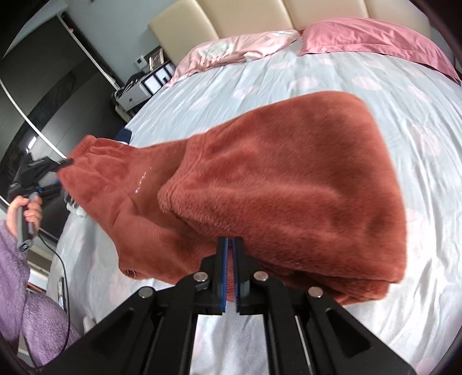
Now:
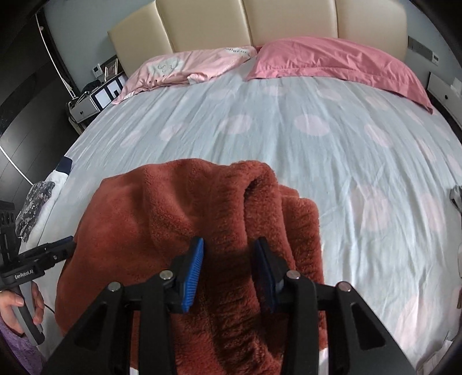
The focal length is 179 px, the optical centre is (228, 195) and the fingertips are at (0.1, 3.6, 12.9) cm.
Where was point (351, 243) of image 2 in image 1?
[418, 161]
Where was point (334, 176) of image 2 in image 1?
[394, 117]
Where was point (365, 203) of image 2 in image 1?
[421, 136]
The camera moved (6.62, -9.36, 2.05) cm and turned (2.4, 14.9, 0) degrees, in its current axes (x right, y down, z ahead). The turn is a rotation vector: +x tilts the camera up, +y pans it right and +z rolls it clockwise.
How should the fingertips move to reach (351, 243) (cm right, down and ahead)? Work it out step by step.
In image 1: (418, 161)
Lens distortion: too large to triangulate
Estimated depth ≈ 16.7 cm
Right of the camera ≈ 14.4 cm
Down from the camera ≈ 5.6 cm
From the fingertips = (right, down, depth) − fingertips = (14.4, 5.6, 16.7) − (0.1, 3.6, 12.9) = (14.3, 2.0, 3.8) cm
Between the fingers? no
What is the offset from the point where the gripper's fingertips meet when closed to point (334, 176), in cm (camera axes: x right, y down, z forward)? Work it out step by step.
In image 1: (394, 117)
Lens distortion: too large to triangulate
Estimated depth ≈ 22.0 cm
Right of the camera ≈ 15.0 cm
Down from the camera ≈ -2.6 cm
From the fingertips = (right, down, depth) − fingertips = (15.0, -2.6, 22.0) − (0.1, 3.6, 12.9) = (14.9, -6.2, 9.1) cm
Between the fingers? no
